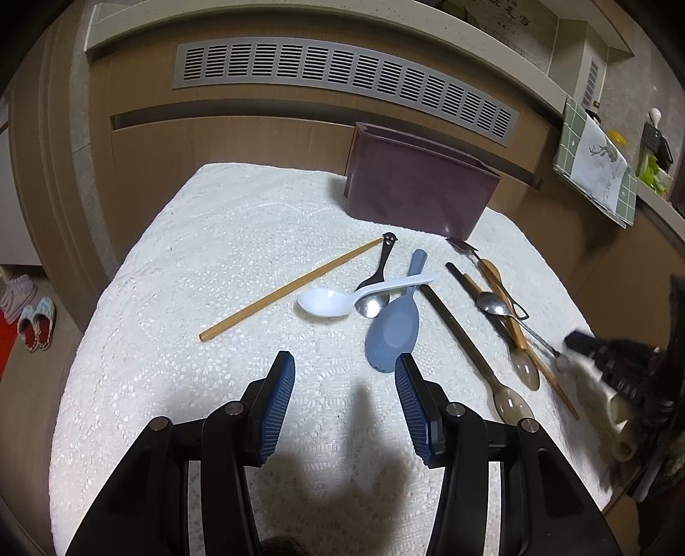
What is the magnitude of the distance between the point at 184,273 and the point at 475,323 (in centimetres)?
26.4

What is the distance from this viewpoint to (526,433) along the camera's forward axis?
59 mm

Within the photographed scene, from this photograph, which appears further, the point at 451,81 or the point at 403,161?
the point at 451,81

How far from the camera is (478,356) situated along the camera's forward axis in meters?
0.19

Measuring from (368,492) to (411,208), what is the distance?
291 millimetres

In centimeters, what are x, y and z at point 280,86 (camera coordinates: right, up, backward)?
(-9.3, 30.0, -29.6)

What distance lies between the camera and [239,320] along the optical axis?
174 mm

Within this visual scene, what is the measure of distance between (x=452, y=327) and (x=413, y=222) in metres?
0.16

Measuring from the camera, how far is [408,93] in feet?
1.05

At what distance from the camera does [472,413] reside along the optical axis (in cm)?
7.2

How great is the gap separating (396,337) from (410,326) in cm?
1.5

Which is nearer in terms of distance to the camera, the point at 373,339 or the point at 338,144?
the point at 373,339

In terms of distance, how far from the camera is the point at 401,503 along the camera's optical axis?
0.11 m

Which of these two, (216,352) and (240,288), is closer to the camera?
(216,352)

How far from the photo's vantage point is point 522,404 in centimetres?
15.3

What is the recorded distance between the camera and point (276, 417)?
0.09 meters

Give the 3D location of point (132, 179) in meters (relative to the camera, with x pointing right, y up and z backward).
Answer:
(-0.394, 0.205, -0.342)

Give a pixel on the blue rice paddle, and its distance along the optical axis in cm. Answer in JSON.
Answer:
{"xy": [394, 329], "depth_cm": 18.0}
